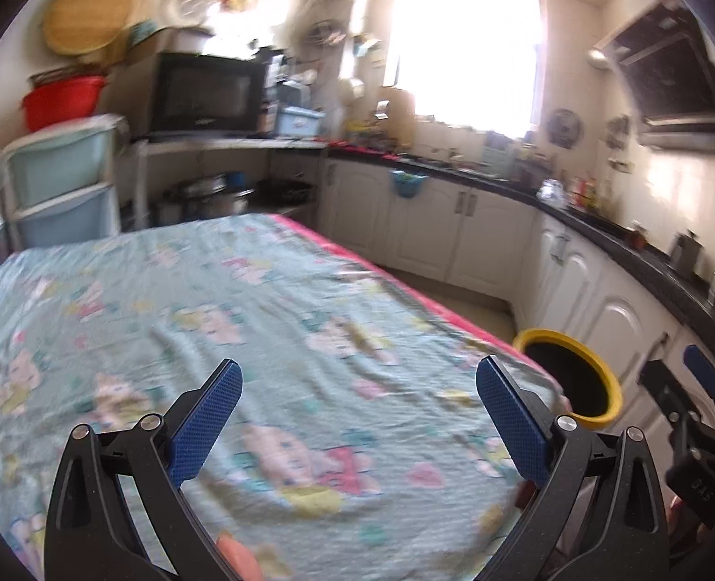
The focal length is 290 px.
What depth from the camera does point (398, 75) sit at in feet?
5.716

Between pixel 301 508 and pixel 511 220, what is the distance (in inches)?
63.12

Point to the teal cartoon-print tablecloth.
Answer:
(215, 314)

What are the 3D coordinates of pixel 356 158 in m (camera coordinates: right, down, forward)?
(-0.003, -0.748, 1.520)

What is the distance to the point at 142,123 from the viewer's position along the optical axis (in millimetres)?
531

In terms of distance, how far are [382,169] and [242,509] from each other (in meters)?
1.603

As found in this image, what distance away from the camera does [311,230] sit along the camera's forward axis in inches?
71.08

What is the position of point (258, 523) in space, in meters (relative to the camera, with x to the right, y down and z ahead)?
(-0.069, 0.165, 0.144)

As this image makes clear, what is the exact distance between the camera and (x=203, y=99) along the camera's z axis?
2.047 feet

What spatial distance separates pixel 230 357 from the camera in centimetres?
29.2

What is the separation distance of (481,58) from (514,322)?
6.312 feet

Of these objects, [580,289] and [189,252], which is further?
[580,289]

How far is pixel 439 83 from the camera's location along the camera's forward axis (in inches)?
66.29

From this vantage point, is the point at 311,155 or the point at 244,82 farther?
the point at 311,155

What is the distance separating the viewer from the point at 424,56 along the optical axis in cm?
162.4

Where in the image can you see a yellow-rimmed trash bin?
(571, 379)

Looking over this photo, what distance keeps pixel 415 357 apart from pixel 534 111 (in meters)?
2.206

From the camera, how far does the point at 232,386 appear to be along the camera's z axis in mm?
97

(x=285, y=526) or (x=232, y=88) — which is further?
(x=232, y=88)
